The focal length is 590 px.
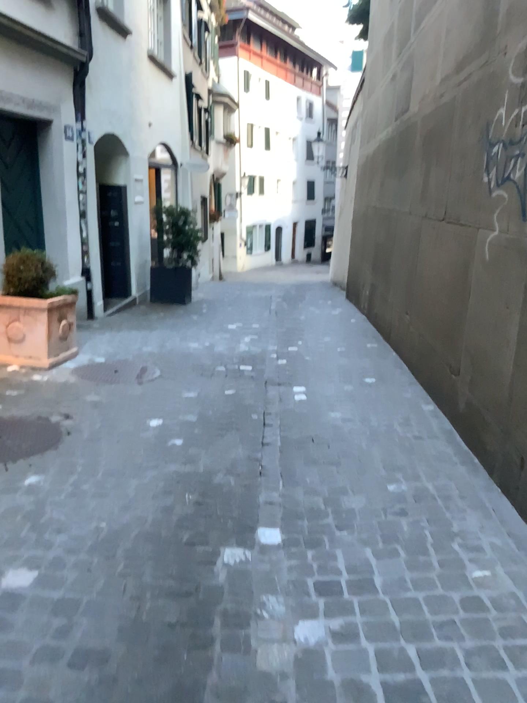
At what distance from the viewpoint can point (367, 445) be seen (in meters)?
3.38

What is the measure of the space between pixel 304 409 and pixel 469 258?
1.46m

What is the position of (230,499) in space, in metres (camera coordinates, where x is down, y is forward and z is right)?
(0.71, 2.69, -0.15)

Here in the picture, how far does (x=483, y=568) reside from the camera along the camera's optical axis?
2.13 metres

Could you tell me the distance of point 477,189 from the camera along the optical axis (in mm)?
3289

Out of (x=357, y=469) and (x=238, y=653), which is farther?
(x=357, y=469)

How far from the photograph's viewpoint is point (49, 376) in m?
4.72

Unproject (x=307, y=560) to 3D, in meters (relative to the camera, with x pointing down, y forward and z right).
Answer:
(0.81, 2.22, 0.17)

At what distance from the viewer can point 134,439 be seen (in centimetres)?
340

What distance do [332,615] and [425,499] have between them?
95cm

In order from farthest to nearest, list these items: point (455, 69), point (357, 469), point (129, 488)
1. point (455, 69)
2. point (357, 469)
3. point (129, 488)

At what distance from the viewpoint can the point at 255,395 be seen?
438cm

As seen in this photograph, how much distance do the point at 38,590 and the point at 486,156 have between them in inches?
115

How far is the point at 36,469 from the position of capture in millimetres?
2951

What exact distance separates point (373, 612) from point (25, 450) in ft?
6.87

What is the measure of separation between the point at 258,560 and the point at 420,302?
10.1ft

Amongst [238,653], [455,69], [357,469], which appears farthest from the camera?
[455,69]

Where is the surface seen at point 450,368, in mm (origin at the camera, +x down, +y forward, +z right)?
(151, 3670, 1170)

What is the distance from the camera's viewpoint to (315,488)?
283 centimetres

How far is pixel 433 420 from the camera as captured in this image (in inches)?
149

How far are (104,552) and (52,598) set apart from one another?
12.1 inches

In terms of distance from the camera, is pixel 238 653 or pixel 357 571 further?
pixel 357 571

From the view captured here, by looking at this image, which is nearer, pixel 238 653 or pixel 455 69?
pixel 238 653
